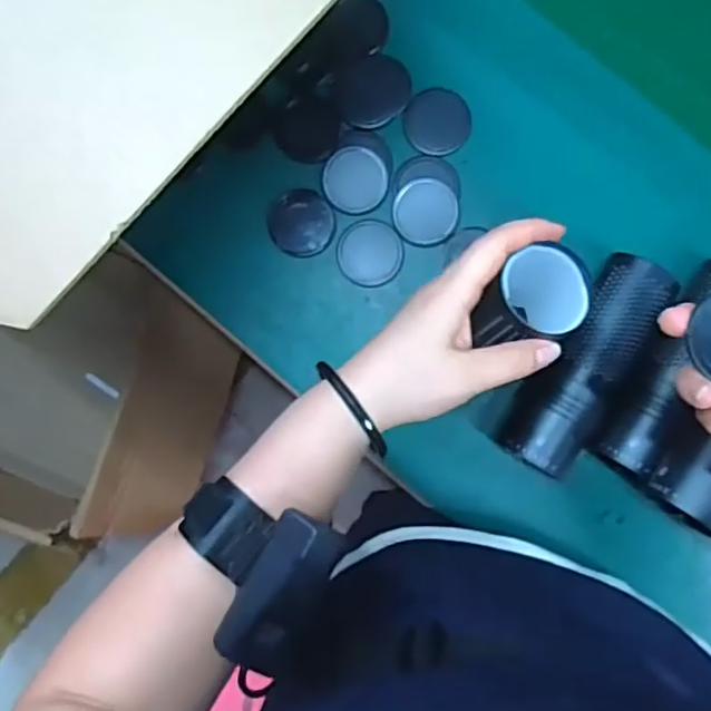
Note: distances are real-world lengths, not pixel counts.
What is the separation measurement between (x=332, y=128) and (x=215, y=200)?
0.11 m

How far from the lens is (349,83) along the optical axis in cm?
53.9

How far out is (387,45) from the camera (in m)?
0.55

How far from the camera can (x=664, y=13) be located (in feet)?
1.89

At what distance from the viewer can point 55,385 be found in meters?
1.18

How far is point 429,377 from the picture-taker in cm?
34.9

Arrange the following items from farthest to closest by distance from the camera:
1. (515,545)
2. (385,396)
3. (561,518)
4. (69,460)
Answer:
(69,460), (561,518), (515,545), (385,396)

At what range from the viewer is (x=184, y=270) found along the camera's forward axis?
20.53 inches

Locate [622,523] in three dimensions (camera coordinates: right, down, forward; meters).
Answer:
(0.203, 0.128, 0.521)

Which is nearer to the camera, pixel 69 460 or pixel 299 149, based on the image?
pixel 299 149

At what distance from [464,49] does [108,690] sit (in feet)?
1.64

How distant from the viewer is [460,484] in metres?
0.52

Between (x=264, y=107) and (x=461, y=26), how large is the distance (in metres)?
0.17

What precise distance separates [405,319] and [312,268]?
191 mm

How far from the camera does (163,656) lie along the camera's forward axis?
1.048ft

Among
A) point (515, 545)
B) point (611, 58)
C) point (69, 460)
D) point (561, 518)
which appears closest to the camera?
point (515, 545)

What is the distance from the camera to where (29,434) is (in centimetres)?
116.6

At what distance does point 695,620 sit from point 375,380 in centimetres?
35.3

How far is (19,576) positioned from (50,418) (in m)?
0.30

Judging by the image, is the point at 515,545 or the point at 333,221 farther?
the point at 333,221

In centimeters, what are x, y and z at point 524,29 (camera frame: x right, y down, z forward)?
(13.4, -25.8, 54.3)

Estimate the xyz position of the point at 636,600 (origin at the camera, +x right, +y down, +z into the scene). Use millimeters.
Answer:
(180, 156, 438)

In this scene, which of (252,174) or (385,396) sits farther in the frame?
(252,174)
